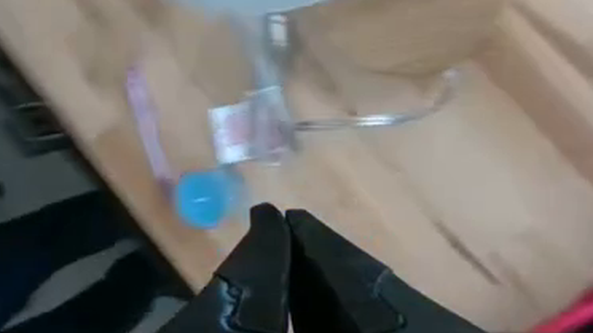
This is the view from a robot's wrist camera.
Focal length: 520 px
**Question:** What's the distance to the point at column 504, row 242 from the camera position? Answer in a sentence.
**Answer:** The point at column 504, row 242 sits about 0.407 meters away.

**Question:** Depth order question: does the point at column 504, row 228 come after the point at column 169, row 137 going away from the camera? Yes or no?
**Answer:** no

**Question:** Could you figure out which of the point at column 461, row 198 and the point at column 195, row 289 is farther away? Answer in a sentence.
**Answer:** The more distant is the point at column 195, row 289.

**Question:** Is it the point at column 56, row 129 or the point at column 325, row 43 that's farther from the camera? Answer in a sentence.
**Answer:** I'd go with the point at column 56, row 129.

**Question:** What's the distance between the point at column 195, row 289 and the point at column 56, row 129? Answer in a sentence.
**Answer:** It's about 0.210 meters.

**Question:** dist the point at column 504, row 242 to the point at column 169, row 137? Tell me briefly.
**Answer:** Approximately 0.294 meters.

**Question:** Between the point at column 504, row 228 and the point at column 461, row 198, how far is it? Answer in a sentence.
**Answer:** The distance is about 0.037 meters.

